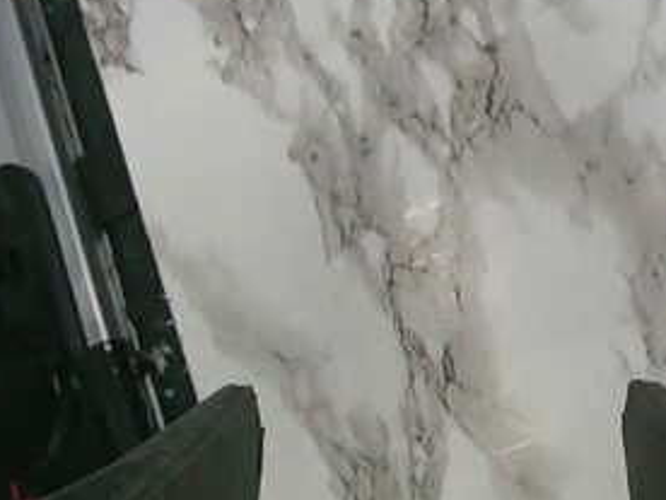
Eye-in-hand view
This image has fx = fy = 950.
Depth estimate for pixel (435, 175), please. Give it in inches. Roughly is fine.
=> 14
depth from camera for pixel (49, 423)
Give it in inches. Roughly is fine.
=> 15
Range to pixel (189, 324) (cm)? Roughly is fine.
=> 39
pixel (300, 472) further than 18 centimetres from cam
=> yes
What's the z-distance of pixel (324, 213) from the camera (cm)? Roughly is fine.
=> 37
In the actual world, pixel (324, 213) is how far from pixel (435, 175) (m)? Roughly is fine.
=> 0.05
